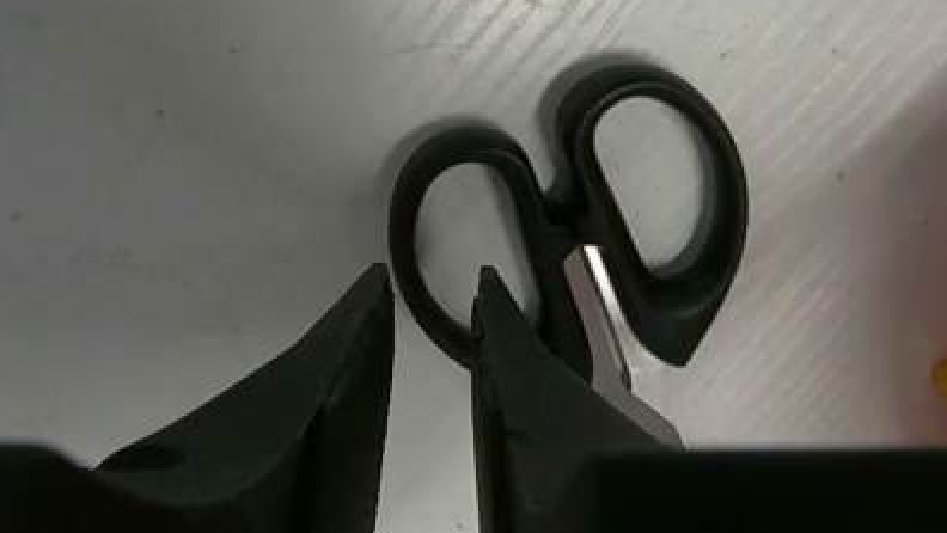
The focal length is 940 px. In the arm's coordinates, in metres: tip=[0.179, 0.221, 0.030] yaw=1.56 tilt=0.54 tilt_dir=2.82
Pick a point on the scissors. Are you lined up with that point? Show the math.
Scissors: at (577, 240)
Where the gripper would land: (416, 242)
Offset right in the picture ≈ 0.029 m
Offset up in the picture ≈ -0.002 m
Picture right, in the arm's axes = (cos(yaw), sin(yaw)) = (cos(1.56), sin(1.56)) = (0.011, 1.000)
Picture up, in the arm's axes = (-sin(yaw), cos(yaw)) = (-1.000, 0.011)
Move = offset right * picture right + offset up * picture up = 0.029 * (0.011, 1.000) + (-0.002) * (-1.000, 0.011) = (0.002, 0.029) m
Goal = tip + move = (0.179, 0.221) + (0.002, 0.029) = (0.181, 0.250) m
Distance to move = sqrt(0.002^2 + 0.029^2) = 0.029 m
Lined up (within 0.02 m)? 0.029 >= 0.02, so no
